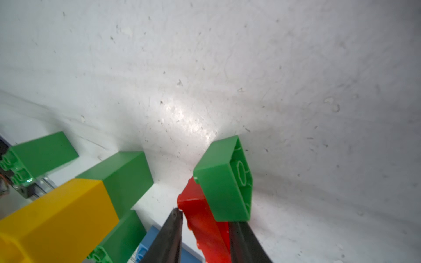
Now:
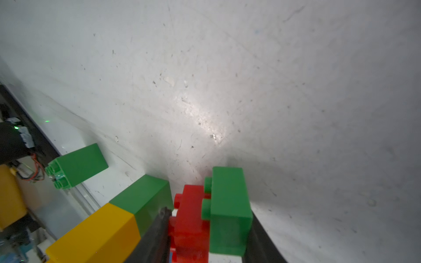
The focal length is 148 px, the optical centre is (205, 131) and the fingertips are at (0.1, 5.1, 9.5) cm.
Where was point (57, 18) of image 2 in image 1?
out of view
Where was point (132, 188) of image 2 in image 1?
[102, 163]
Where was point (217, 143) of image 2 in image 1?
[184, 90]
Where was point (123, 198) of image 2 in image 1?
[90, 172]
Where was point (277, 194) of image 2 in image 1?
[250, 129]
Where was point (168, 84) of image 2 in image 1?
[126, 35]
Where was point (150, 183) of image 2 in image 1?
[123, 156]
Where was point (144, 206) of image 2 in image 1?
[115, 172]
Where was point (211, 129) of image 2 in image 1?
[177, 75]
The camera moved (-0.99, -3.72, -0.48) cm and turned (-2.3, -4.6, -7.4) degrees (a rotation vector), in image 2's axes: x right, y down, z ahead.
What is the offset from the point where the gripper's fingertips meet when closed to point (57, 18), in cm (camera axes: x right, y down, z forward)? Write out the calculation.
In image 1: out of view, so can't triangulate
Estimated depth ≈ 13.4 cm
Right of the camera ≈ -13.5 cm
Down from the camera ≈ -9.6 cm
From the fingertips = (right, down, depth) − fingertips = (-13.5, -9.6, 13.4) − (0.1, 5.1, 9.5) = (-13.6, -14.7, 3.9) cm
Between the fingers? no
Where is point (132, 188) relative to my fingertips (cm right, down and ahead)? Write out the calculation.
In image 1: (102, 163)
Lens distortion: small
Corrected for the turn = (102, 163) rotated by (2.3, 4.6, 7.4) degrees = (117, 143)
Disparity in y = 143 − 188 = -45 px
Pixels from centre = 143 − 131 = 12 px
Depth = (focal length × move down − pixels from centre × move ahead) / disparity = (148 × (-3.72) − 12 × (-0.48)) / (-45) = (-550.56 − (-5.76)) / (-45) = -544.8 / (-45) = 12.1 cm
Right of the camera ≈ -5.9 cm
Down from the camera ≈ 4.4 cm
From the fingertips = (right, down, depth) − fingertips = (-5.9, 4.4, 12.1) − (0.1, 5.1, 9.5) = (-6.0, -0.7, 2.6) cm
Between the fingers? no
